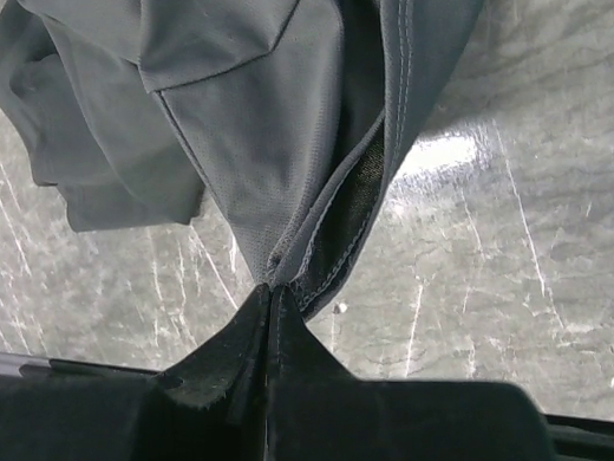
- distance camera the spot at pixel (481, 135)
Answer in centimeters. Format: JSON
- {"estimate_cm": 20.7}
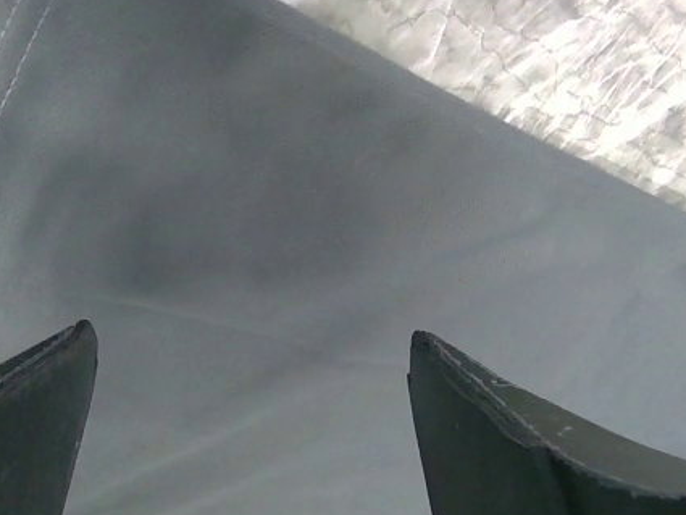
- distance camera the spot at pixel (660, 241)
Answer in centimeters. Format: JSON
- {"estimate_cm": 25.3}
